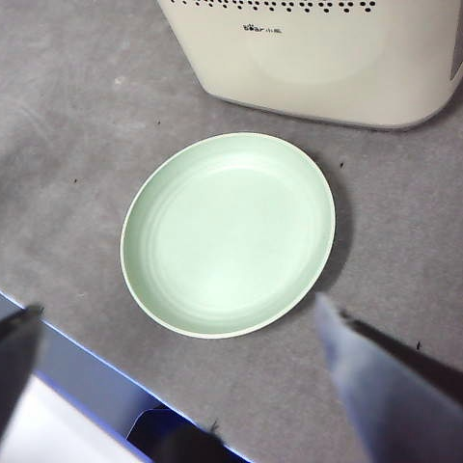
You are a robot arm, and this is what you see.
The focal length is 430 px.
shift to point the fingers at the toaster at <381, 63> (cm; positive means right and up): +14.1, +7.1
